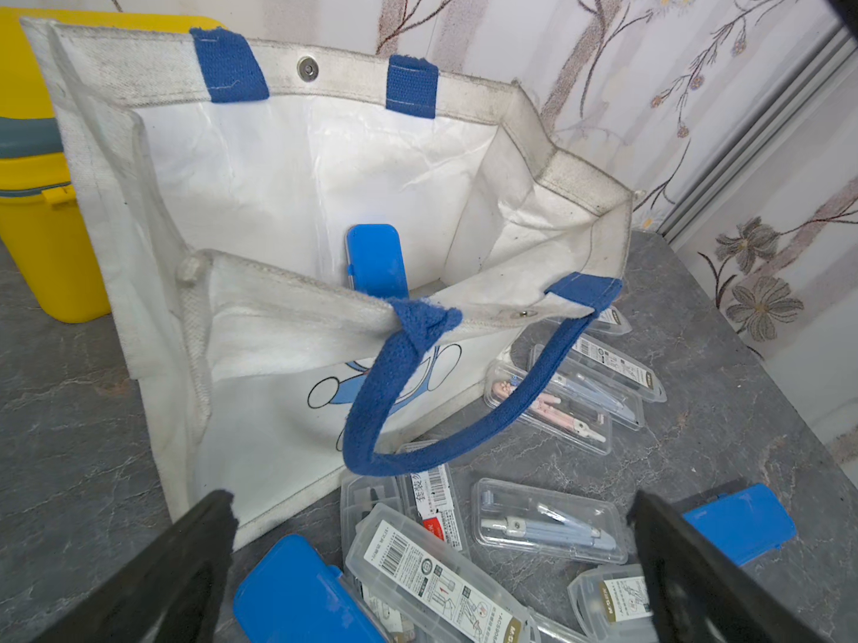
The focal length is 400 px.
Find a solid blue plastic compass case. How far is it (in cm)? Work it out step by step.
Location: (373, 260)
Edges: (349, 263), (403, 260)
Apparent size = sqrt((403 - 349)**2 + (263 - 260)**2) = 54 px
True size ~ 4.7 cm
Depth = focal length * true size / apparent size = 400 * 4.7 / 54 = 34.8 cm
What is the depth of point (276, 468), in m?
0.254
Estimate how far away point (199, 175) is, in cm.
21.3
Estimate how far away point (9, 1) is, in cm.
34.9
